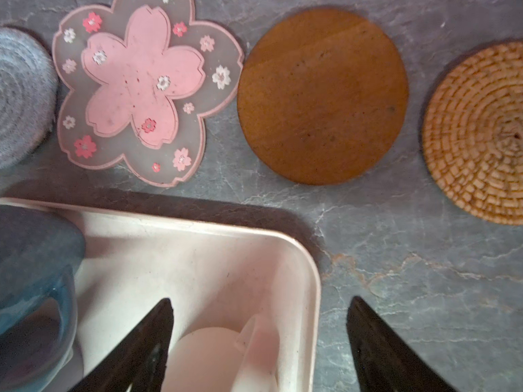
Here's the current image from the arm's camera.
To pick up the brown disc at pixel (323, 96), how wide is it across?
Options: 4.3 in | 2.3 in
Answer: 4.3 in
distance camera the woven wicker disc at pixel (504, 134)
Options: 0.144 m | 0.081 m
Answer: 0.144 m
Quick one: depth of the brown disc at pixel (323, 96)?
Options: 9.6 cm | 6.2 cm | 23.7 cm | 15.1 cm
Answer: 15.1 cm
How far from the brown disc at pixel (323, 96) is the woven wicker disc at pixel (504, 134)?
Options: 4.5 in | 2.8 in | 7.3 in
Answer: 4.5 in
